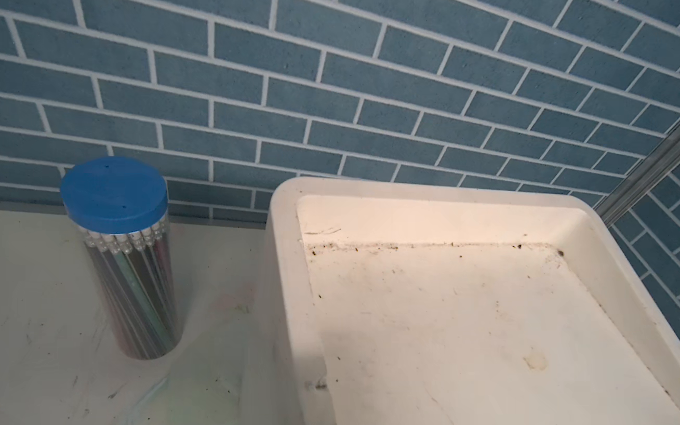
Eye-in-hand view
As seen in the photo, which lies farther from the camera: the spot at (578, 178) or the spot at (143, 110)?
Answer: spot at (578, 178)
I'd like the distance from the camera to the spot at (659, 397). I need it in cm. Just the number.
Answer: 21.4
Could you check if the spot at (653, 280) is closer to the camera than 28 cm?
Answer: no
